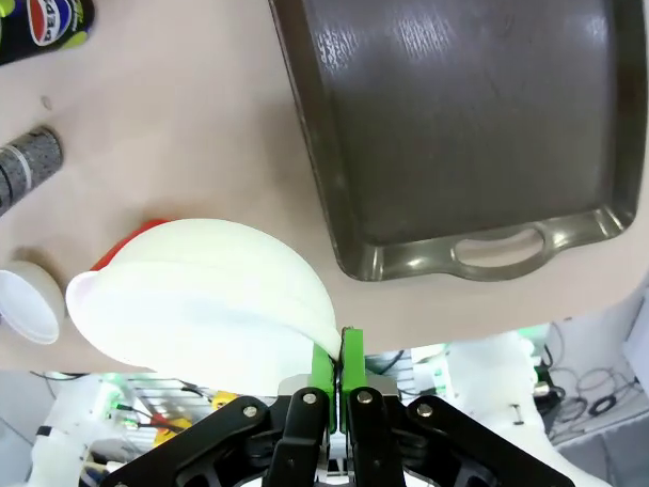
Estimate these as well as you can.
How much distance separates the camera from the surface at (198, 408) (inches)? Roughly 29.5 inches.
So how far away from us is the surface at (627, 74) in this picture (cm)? The depth is 23.0 centimeters.
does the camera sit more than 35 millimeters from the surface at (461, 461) Yes
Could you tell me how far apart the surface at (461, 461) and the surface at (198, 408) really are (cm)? Looks like 79.3 centimeters.
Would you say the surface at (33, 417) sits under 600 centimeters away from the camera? Yes
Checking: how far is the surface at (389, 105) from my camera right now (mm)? Maybe 273 millimeters.
